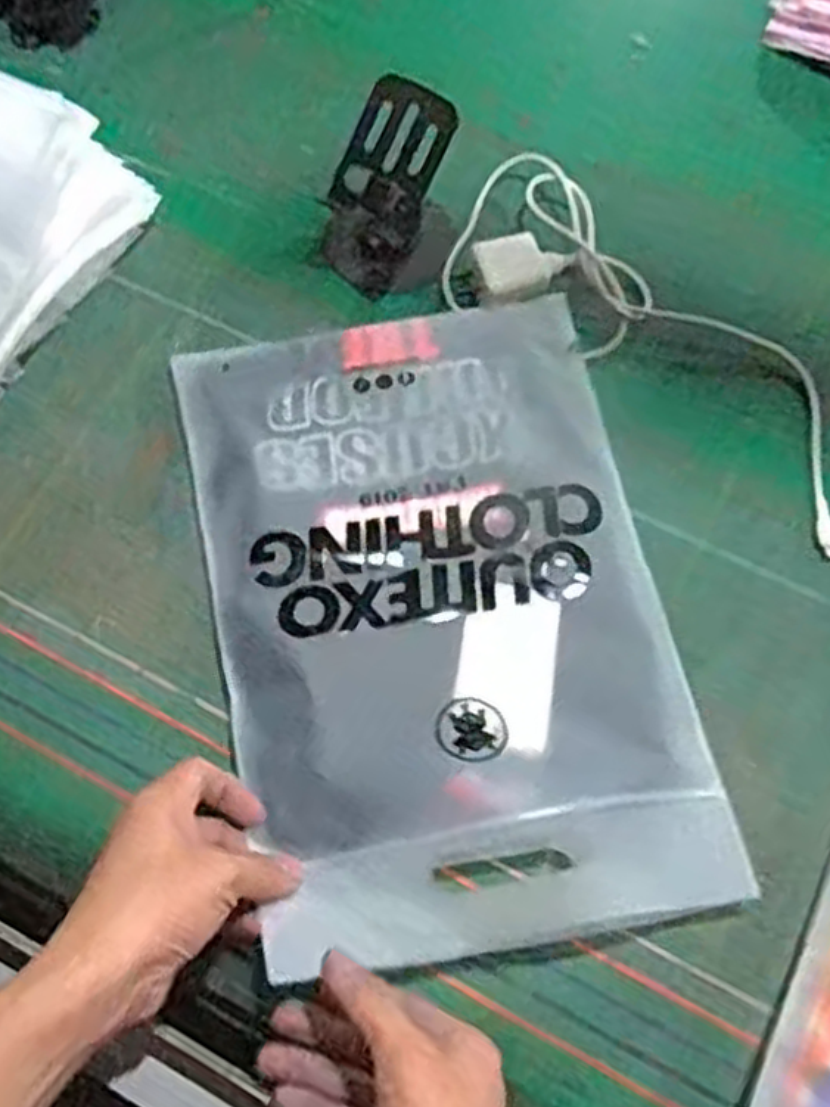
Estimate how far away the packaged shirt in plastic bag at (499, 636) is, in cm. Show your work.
Edges: (412, 318), (517, 954)
True size ≈ 35.4 cm
Apparent size = √((517 - 412)² + (954 - 318)²) = 645 px
Focal length ≈ 1050 px
Distance from the camera = focal length · true size / apparent size = 1050 · 35.4 / 645 = 57.6 cm
